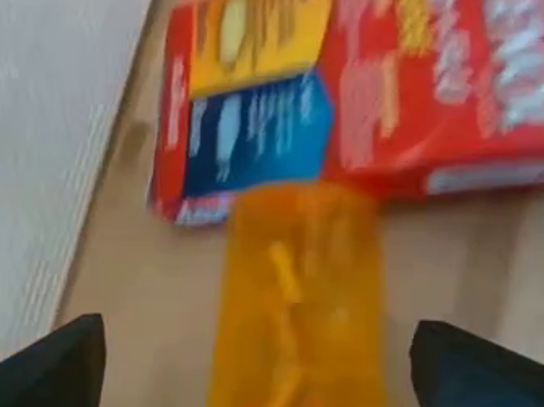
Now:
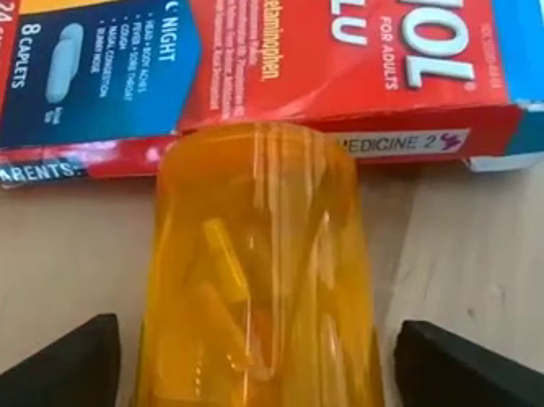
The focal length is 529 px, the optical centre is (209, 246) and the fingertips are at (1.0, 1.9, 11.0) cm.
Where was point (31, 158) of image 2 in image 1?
[208, 206]
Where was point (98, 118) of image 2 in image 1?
[256, 174]
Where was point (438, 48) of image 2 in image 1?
[528, 97]
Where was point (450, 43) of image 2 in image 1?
[537, 92]
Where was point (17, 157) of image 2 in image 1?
[197, 205]
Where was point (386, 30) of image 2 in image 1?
[481, 86]
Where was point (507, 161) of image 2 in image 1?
out of view
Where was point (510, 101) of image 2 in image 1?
out of view
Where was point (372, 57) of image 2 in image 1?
[471, 110]
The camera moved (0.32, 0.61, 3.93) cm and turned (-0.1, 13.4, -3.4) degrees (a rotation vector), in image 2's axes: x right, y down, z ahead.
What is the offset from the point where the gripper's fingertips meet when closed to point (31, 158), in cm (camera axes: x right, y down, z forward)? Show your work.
In image 1: (208, 206)
Lens distortion: small
With the camera's turn undone = (208, 206) rotated by (0.1, -13.4, 3.4) degrees = (84, 200)
Disparity in x = 84 - 31 = 53 px
Pixels from centre = 84 - 209 = -125 px
Depth = (focal length · move right - pixels from centre · move ahead) / disparity = (529 · 0.32 - (-125) · 3.93) / 53 = (169.28 - (-491.25)) / 53 = 660.53 / 53 = 12.5 cm
Right of the camera = (x - centre x) · depth / focal length = (31 - 209) · 12.5 / 529 = -4.2 cm
Down from the camera = (y - centre y) · depth / focal length = (158 - 246) · 12.5 / 529 = -2.1 cm
Offset = (right, down, depth) - fingertips = (-4.2, -2.1, 12.5) - (1.0, 1.9, 11.0) = (-5.2, -4.0, 1.5) cm
Would closing now pinch that exact spot? no
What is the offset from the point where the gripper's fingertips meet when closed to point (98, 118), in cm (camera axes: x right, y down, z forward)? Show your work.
In image 1: (256, 174)
Lens distortion: small
With the camera's turn undone = (256, 174) rotated by (0.1, -13.4, 3.4) degrees = (136, 172)
Disparity in y = 172 - 118 = 54 px
Pixels from centre = 172 - 246 = -74 px
Depth = (focal length · move down - pixels from centre · move ahead) / disparity = (529 · 0.61 - (-74) · 3.93) / 54 = (322.69 - (-290.82)) / 54 = 613.51 / 54 = 11.4 cm
Right of the camera = (x - centre x) · depth / focal length = (98 - 209) · 11.4 / 529 = -2.4 cm
Down from the camera = (y - centre y) · depth / focal length = (118 - 246) · 11.4 / 529 = -2.8 cm
Offset = (right, down, depth) - fingertips = (-2.4, -2.8, 11.4) - (1.0, 1.9, 11.0) = (-3.4, -4.7, 0.4) cm
Would closing now pinch that exact spot? no
